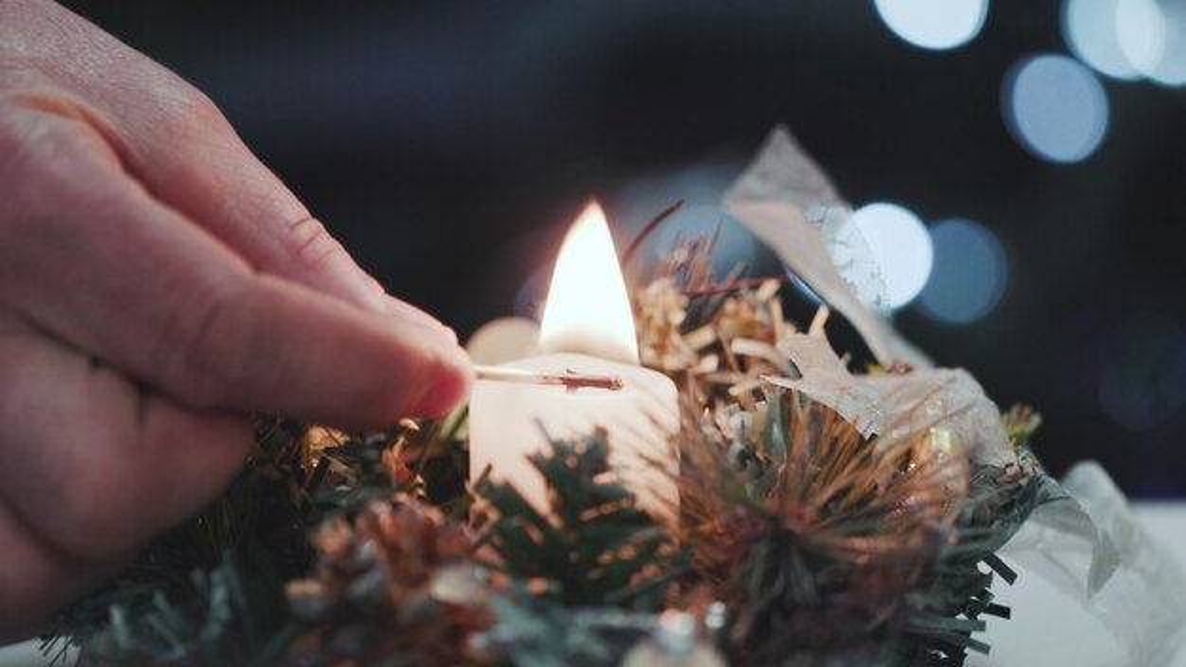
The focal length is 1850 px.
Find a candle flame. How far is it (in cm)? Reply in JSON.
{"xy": [590, 296], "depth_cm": 34.9}
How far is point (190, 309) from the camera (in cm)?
30.1
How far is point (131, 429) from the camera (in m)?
0.305
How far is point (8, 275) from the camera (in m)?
0.308
